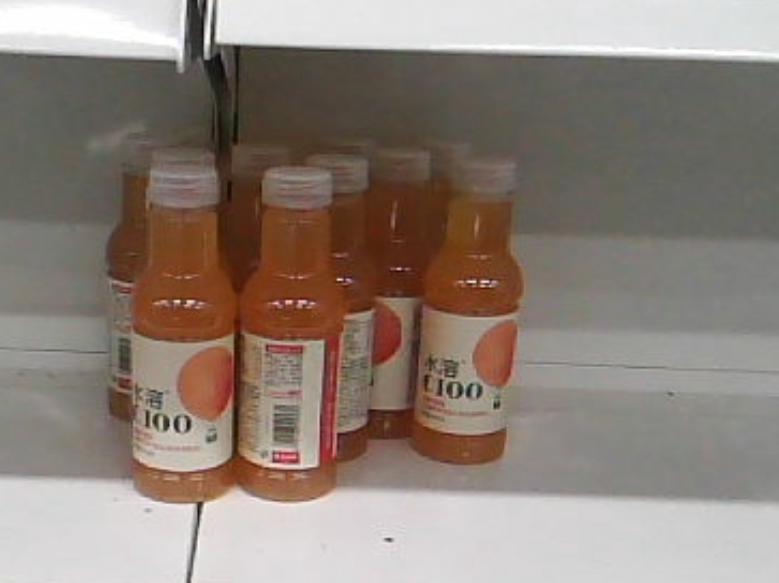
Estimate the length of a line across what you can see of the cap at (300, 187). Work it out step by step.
True size ~ 3.7 cm
Endpoints: (262, 187), (329, 187)
Apparent size = 329 - 262 = 67 px
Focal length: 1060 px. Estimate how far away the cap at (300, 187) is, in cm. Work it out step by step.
Distance = focal length * true size / apparent size = 1060 * 3.7 / 67 = 58.5 cm
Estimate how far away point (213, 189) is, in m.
0.59
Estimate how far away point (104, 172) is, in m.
0.80
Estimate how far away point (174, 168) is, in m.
0.59
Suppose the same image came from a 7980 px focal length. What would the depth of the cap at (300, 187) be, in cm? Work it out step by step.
Distance = focal length * true size / apparent size = 7980 * 3.7 / 67 = 440.7 cm
